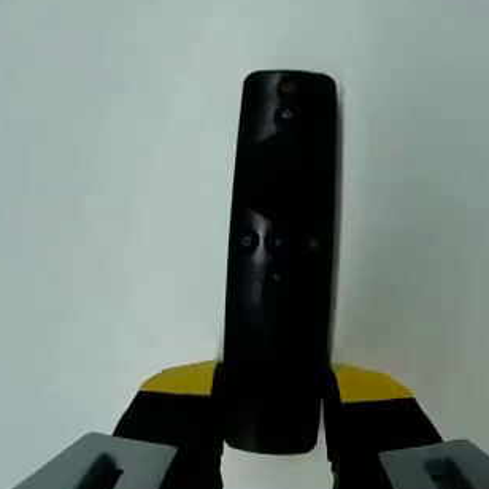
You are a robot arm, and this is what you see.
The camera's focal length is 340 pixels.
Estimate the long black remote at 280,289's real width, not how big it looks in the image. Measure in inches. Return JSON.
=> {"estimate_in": 1.4}
